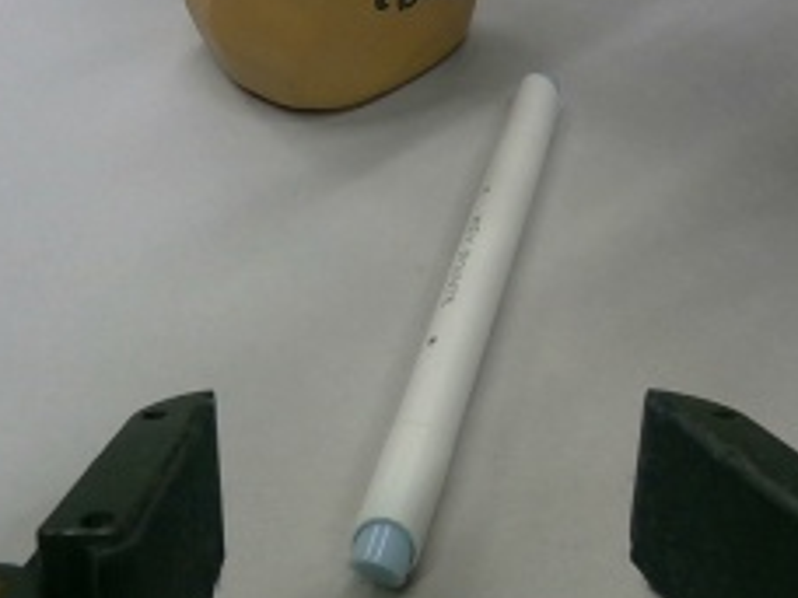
<question>How much jaw opening does the white pen require, in cm? Answer in a sentence.</question>
<answer>It's about 1.3 cm across.</answer>
